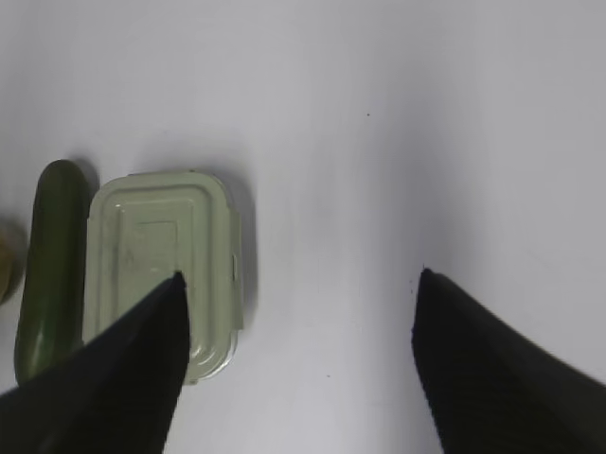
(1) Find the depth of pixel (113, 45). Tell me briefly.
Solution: It's about 16.4 in away.
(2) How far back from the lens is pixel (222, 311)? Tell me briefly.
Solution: Pixel (222, 311) sits about 12.1 in away.
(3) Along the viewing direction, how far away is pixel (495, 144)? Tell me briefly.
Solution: Pixel (495, 144) sits about 14.7 in away.
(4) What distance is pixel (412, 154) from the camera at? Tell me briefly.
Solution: 14.9 in from the camera.
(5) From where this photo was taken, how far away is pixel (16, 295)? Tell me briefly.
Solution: Pixel (16, 295) sits about 14.9 in away.
